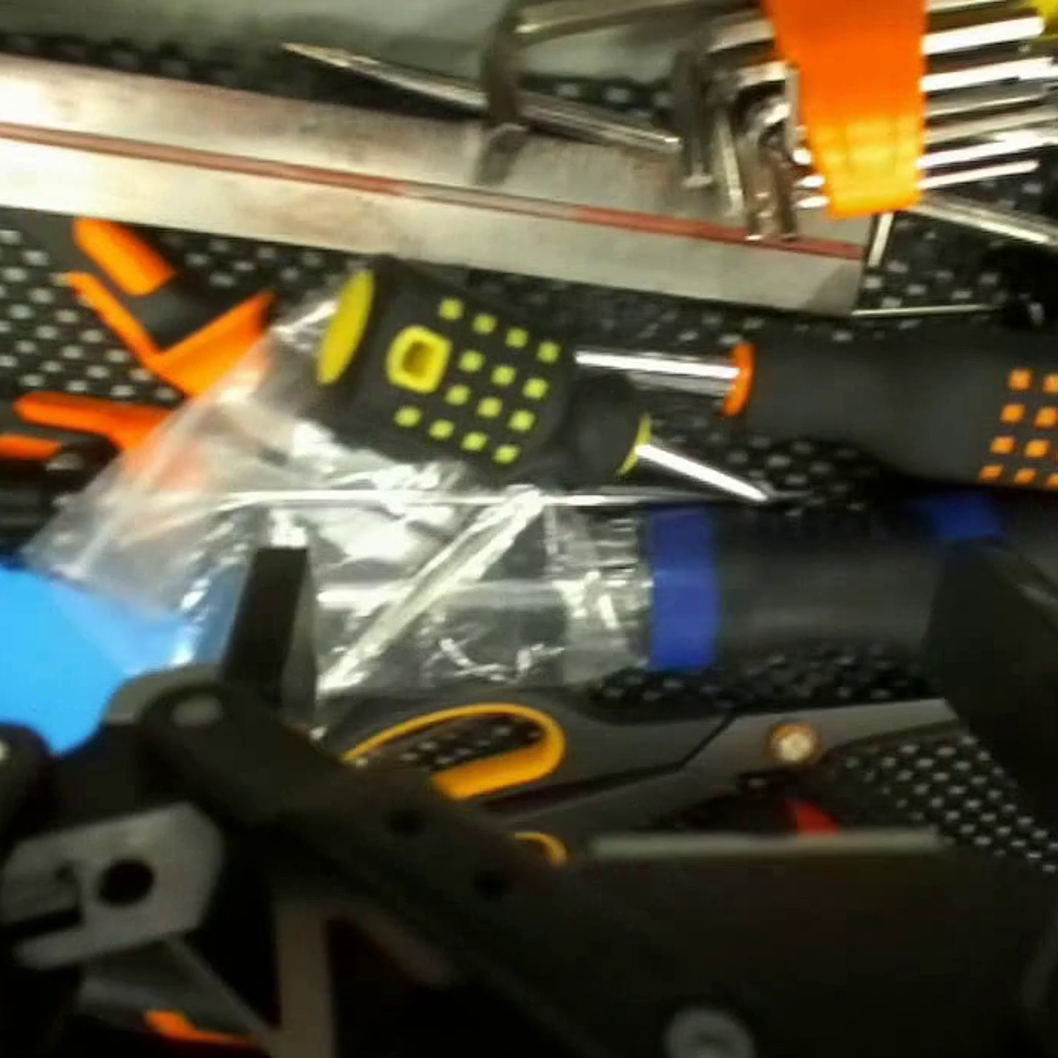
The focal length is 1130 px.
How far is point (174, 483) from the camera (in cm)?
25.5
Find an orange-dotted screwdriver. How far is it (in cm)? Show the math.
Pixel: (914, 405)
Opposite edges: (928, 477), (944, 331)
Span in pixels = √((944 − 928)² + (477 − 331)²) = 147 px
Actual span ≈ 3.4 cm
Depth = focal length × actual span ÷ span in pixels = 1130 × 3.4 ÷ 147 = 26.1 cm
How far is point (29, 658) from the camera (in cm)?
26.2
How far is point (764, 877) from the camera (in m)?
0.090
